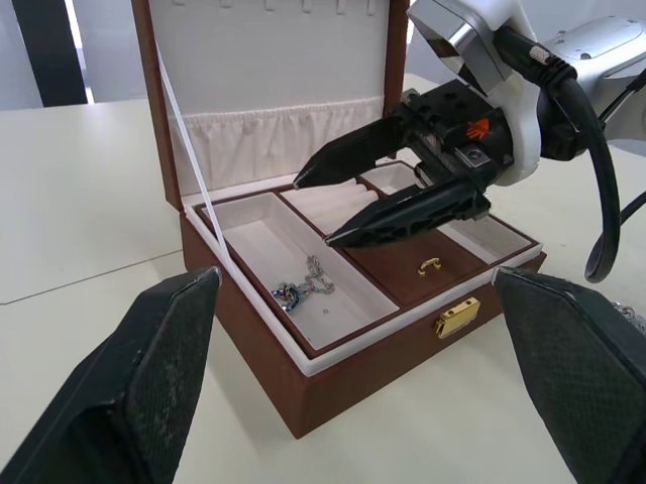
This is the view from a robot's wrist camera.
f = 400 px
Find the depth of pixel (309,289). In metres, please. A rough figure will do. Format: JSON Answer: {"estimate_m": 0.27}
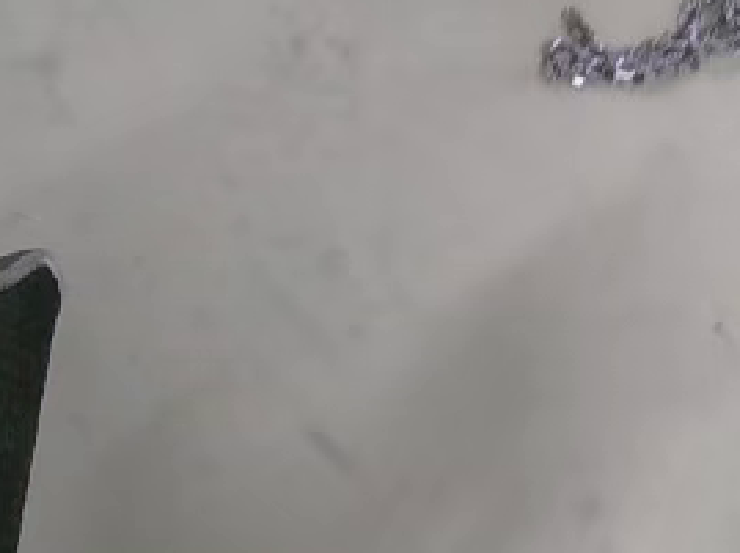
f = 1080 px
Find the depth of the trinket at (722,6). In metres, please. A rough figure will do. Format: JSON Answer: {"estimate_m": 0.16}
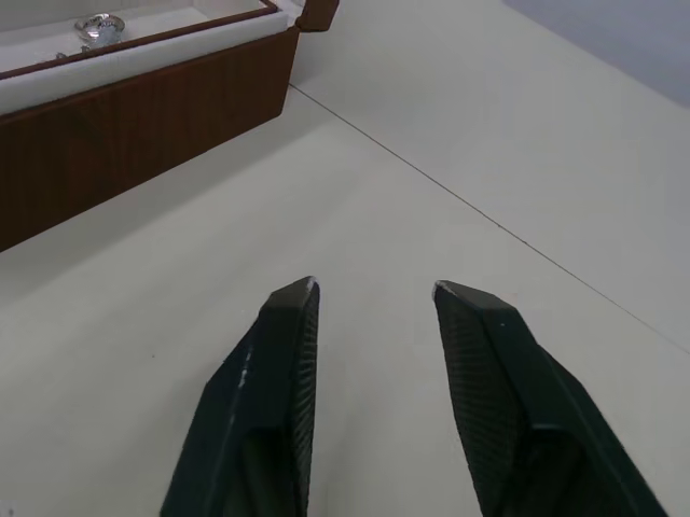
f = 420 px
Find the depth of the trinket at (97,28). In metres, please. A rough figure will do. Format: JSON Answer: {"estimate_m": 0.22}
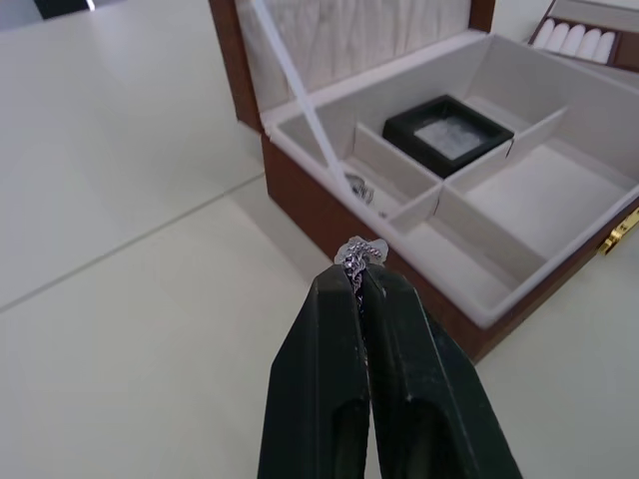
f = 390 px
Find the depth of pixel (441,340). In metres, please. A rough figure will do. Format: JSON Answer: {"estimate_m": 0.07}
